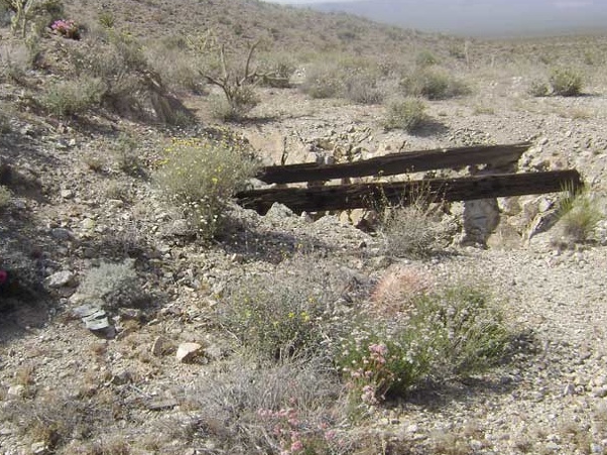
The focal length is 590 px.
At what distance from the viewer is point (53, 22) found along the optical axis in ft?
38.2

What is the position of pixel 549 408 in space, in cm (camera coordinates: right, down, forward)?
(147, 108, 359)

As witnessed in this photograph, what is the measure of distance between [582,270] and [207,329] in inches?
133

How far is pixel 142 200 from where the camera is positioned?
610 centimetres

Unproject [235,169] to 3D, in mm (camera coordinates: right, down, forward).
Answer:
(-671, -566, 5795)

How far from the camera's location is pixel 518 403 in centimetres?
364

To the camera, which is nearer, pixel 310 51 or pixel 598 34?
pixel 310 51

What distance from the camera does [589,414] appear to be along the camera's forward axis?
11.5ft

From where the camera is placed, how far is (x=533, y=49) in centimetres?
2969

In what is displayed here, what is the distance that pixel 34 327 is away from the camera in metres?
4.04

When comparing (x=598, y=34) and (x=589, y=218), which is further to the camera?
(x=598, y=34)

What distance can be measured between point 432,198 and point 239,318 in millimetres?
3709

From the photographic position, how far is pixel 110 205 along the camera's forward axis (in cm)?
581

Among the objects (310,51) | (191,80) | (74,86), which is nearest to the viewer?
(74,86)

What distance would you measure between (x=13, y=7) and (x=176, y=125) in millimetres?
3848

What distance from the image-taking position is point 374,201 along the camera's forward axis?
21.1 feet

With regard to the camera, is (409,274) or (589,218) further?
(589,218)

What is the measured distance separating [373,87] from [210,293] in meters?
8.19

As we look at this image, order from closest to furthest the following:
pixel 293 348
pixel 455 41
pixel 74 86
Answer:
pixel 293 348
pixel 74 86
pixel 455 41

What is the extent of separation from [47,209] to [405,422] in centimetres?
380

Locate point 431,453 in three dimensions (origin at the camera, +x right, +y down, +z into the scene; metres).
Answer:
(0.67, 1.20, 3.15)

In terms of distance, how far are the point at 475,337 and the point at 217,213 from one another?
8.75ft

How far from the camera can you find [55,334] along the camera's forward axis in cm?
400
